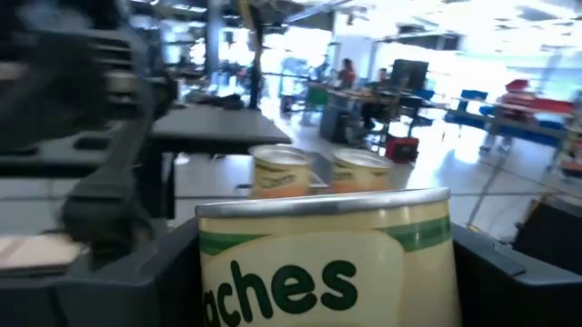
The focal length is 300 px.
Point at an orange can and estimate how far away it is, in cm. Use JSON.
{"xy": [282, 169], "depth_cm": 29.1}
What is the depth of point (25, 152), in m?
0.707
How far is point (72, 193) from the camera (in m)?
0.359
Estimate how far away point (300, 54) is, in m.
4.748
